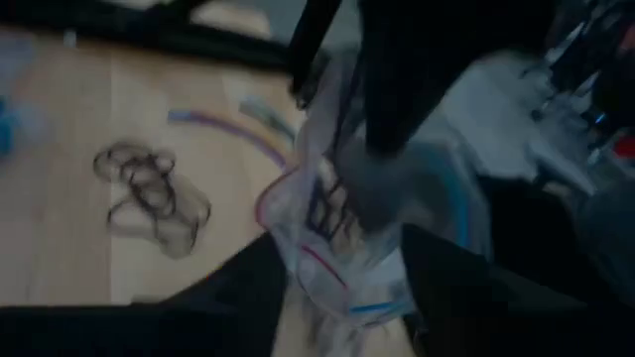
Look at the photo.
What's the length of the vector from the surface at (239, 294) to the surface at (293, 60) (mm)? about 493 mm
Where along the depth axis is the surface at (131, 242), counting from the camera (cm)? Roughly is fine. about 26 cm
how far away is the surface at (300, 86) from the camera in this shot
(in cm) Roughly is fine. about 51 cm
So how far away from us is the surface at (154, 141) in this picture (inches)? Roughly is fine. about 13 in
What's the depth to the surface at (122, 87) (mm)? about 358 mm
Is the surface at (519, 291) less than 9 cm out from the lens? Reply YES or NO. YES
